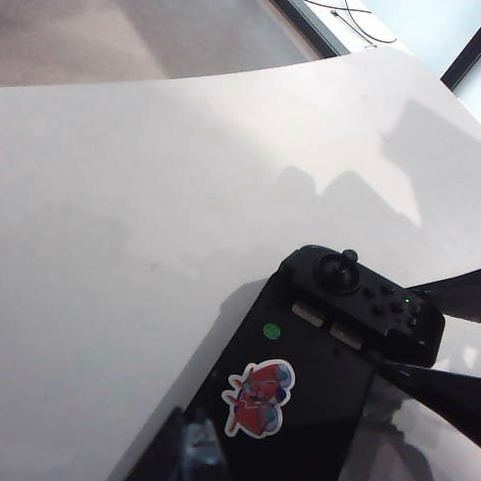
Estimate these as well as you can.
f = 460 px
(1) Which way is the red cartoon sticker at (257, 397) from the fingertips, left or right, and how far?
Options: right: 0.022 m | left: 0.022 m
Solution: right: 0.022 m
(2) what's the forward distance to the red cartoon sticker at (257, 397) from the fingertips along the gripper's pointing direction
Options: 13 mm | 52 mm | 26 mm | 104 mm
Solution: 104 mm
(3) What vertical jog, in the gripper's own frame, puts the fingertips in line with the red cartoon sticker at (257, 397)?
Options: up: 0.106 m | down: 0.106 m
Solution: down: 0.106 m
